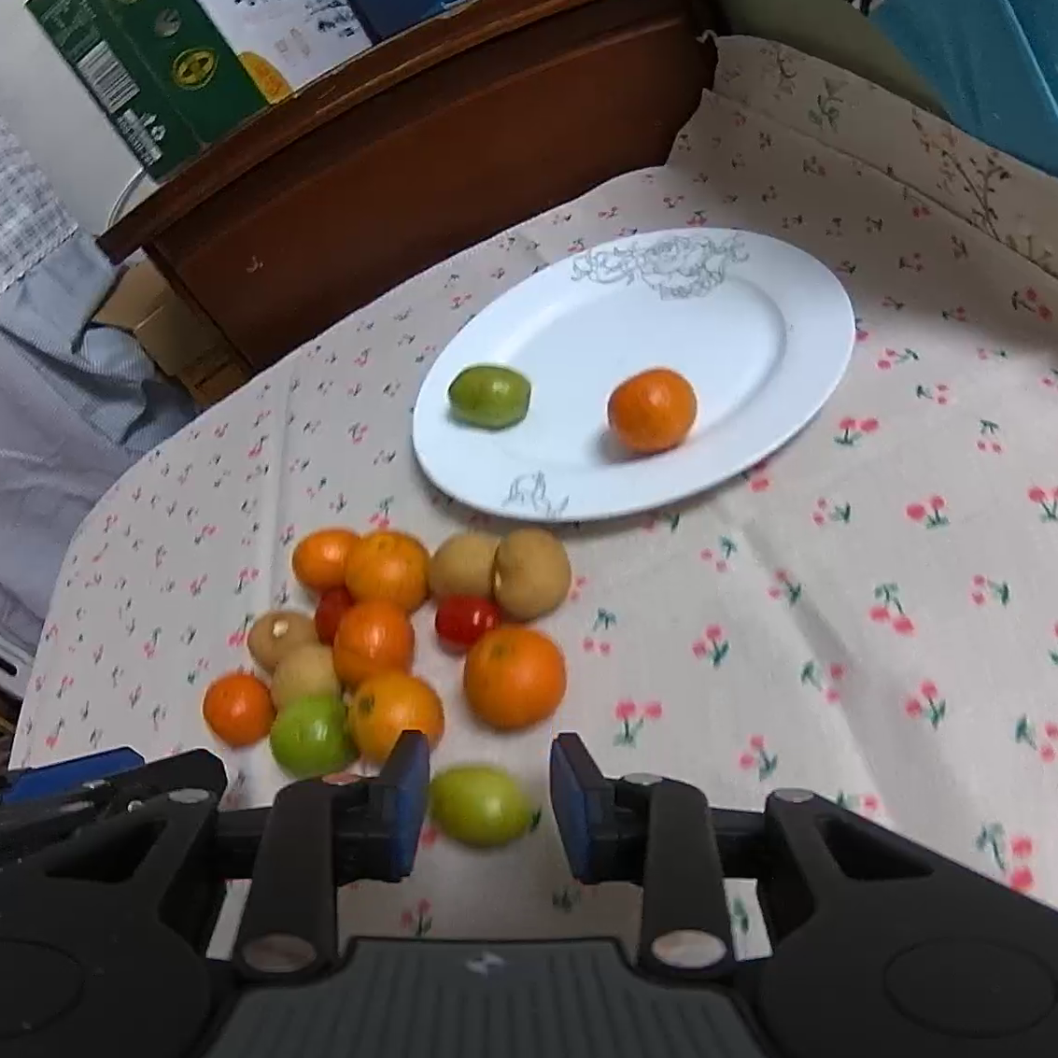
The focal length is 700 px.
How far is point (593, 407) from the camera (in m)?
0.286
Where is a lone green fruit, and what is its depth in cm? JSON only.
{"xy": [481, 803], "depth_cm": 18.2}
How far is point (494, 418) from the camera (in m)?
0.300
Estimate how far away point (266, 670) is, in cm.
26.9
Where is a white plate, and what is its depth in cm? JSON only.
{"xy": [633, 331], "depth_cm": 30.8}
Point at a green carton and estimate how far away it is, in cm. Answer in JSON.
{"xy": [157, 59], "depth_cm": 32.9}
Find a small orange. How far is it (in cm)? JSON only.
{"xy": [650, 410], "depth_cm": 23.6}
